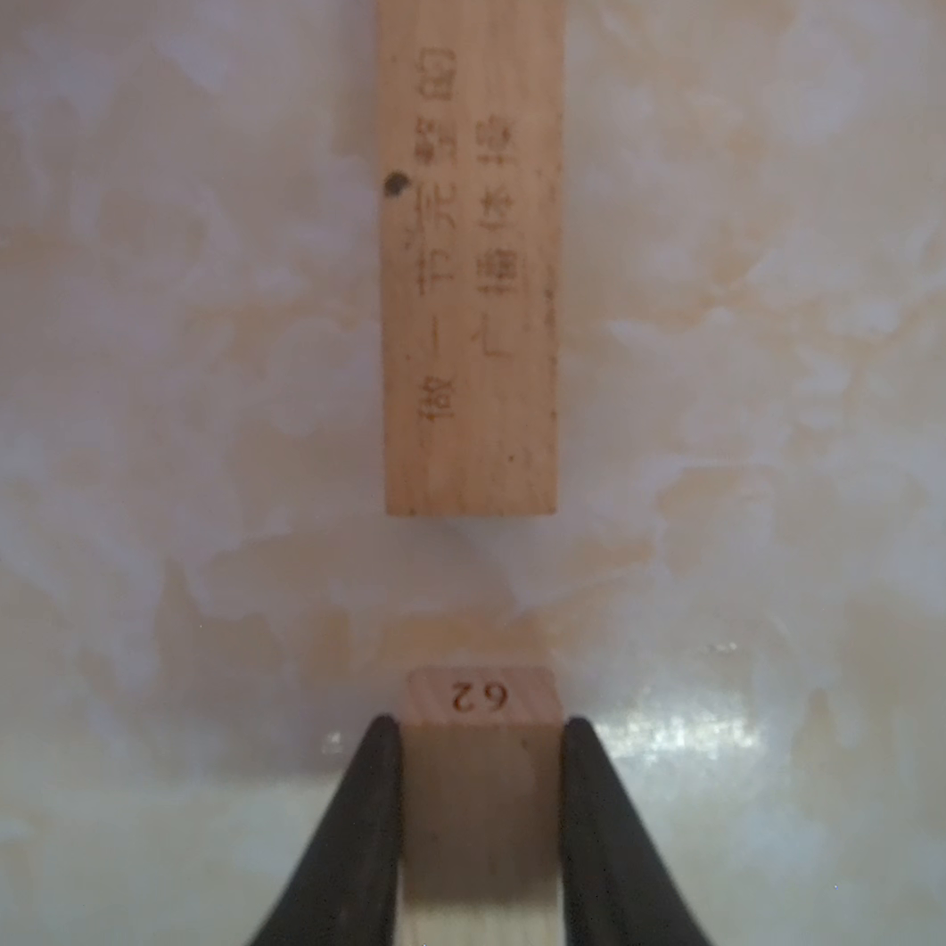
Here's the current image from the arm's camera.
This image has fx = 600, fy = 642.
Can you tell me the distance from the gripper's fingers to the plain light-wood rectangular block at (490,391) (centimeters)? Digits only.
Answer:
5.5
